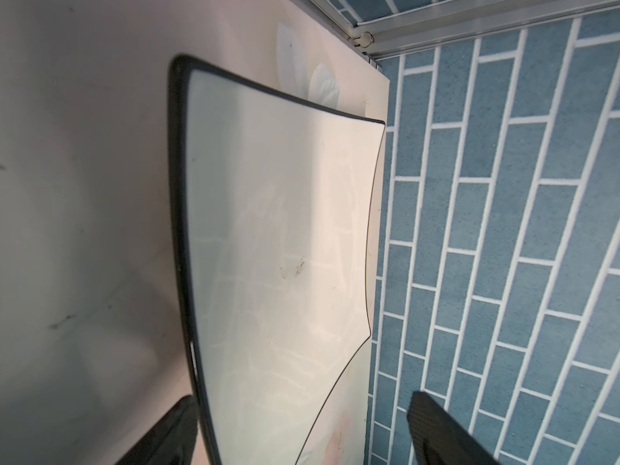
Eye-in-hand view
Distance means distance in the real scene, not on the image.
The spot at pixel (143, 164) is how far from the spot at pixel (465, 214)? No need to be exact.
384mm.
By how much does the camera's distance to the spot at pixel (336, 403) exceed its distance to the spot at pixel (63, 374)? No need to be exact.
233mm.
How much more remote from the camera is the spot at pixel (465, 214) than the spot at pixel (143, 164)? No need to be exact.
277mm.
